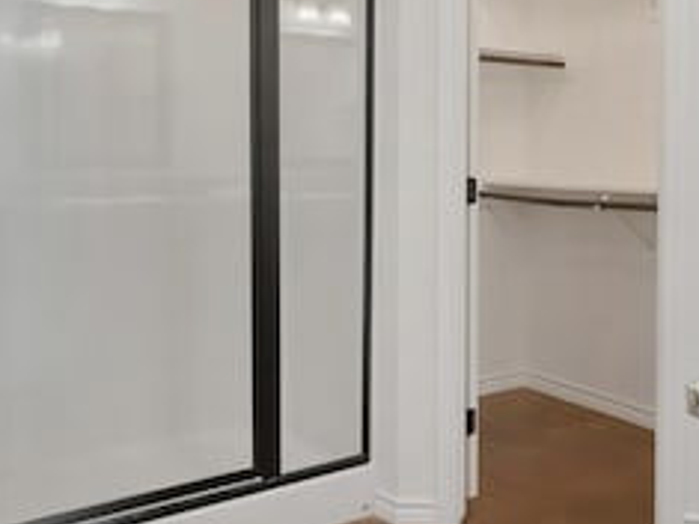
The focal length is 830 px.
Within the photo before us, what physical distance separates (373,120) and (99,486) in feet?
4.34

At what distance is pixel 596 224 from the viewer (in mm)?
3670

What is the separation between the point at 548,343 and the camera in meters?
4.00

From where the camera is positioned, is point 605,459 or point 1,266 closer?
point 1,266

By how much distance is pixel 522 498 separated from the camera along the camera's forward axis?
2.90 metres

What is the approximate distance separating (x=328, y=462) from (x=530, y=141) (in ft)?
6.34

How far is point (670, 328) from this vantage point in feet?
8.00

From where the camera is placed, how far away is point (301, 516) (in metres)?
2.71

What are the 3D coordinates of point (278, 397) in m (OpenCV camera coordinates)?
(-0.20, 0.40, 2.70)

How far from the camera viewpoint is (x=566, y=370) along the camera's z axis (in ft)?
12.9

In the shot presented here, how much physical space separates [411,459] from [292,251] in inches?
29.8

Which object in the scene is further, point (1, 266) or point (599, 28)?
point (599, 28)

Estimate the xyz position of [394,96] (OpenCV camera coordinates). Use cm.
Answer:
(15, -54, 263)

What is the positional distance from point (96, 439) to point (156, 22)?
1.19 m

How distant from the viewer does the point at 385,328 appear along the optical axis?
2745 mm

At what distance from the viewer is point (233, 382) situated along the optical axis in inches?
107

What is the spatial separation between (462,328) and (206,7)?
127cm

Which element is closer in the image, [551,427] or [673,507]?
[673,507]

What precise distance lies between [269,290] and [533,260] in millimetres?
1747

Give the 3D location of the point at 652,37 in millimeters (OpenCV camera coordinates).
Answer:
(1311, -967, 3343)

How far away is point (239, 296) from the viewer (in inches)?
106
